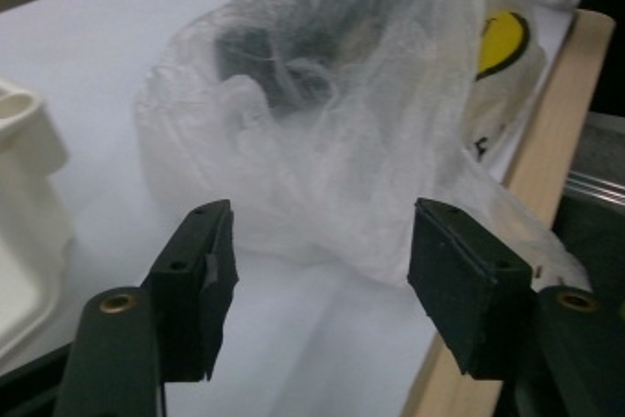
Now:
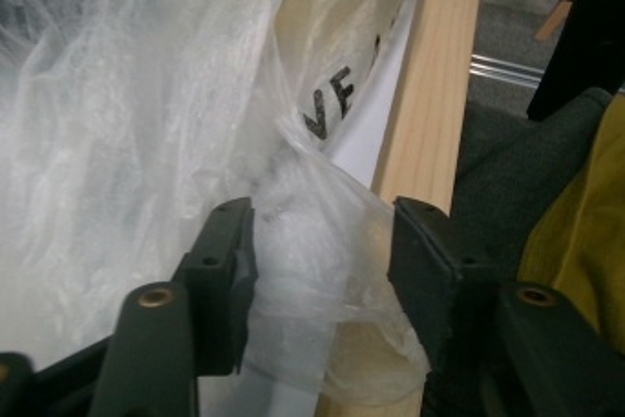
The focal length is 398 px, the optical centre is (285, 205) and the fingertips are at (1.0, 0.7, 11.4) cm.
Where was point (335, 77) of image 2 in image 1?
[477, 141]
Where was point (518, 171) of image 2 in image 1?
[620, 252]
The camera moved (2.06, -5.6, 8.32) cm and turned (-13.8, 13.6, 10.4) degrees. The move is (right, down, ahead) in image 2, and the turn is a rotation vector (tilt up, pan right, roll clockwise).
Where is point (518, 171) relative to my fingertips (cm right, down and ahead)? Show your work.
In image 1: (620, 252)
Lens distortion: small
With the camera's turn undone = (620, 252) rotated by (13.8, -13.6, -10.4) degrees = (482, 110)
Parallax in y = 110 - 171 = -61 px
Pixels from centre = 110 - 205 = -95 px
Depth = (focal length · move down - pixels from centre · move ahead) / parallax = (398 · (-5.6) - (-95) · 8.32) / (-61) = (-2228.8 - (-790.4)) / (-61) = -1438.4 / (-61) = 23.6 cm
Right of the camera = (x - centre x) · depth / focal length = (518 - 285) · 23.6 / 398 = 13.8 cm
Down from the camera = (y - centre y) · depth / focal length = (171 - 205) · 23.6 / 398 = -2.0 cm
Offset = (right, down, depth) - fingertips = (13.8, -2.0, 23.6) - (1.0, 0.7, 11.4) = (12.8, -2.7, 12.2) cm
Would the fingertips close on that exact spot? no
